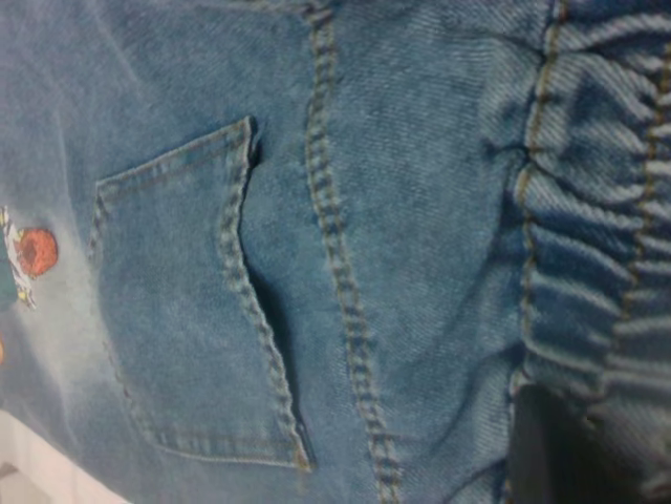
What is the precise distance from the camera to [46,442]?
0.377 m

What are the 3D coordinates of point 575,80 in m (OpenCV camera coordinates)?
(0.042, -0.031, 0.111)

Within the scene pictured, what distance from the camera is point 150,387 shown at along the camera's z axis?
0.251 m

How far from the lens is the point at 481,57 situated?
4.75 inches

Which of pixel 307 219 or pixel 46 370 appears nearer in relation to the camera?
pixel 307 219

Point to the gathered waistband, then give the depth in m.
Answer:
(599,240), 0.114 m

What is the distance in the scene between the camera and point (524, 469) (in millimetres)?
113

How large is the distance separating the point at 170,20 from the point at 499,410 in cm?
14.6

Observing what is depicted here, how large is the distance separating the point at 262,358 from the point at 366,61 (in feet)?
0.320

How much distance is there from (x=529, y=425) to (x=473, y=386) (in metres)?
0.029

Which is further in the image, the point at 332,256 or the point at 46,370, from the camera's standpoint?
the point at 46,370

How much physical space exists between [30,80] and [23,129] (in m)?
0.031

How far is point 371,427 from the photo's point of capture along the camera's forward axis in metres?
0.162

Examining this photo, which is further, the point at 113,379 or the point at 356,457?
the point at 113,379

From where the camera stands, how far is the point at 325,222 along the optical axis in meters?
0.156

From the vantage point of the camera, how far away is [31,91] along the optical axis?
11.06 inches

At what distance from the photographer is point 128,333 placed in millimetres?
248

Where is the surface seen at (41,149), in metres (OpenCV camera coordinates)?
(-0.132, -0.049, 0.294)
